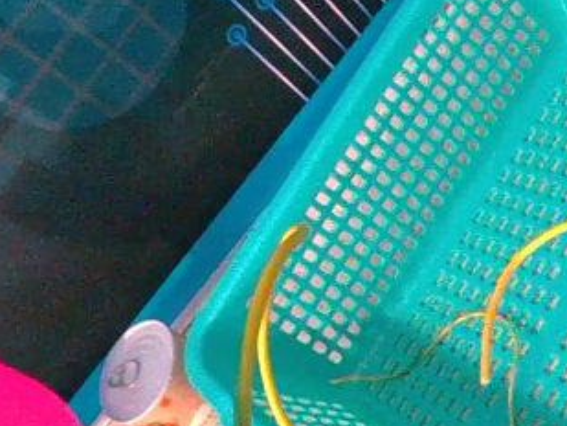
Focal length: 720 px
Q: What's the depth of point (x=344, y=417) in this frame, in mm? Tell me briefly.
A: About 410 millimetres.
Q: Of the two, point (x=500, y=0) and point (x=182, y=228), which one is farther back? Answer in a sentence.
A: Point (x=182, y=228) is farther.
Q: What's the distance to point (x=66, y=421) from the camera position, in mm? Tell me briefly.
A: Approximately 457 millimetres.
Q: How far back from the lens is point (x=164, y=184), in mm? Answer in a sentence.
A: It's about 612 millimetres away.
Q: depth of point (x=446, y=65)
In mm, please. Tell me briefly.
A: Around 444 millimetres.
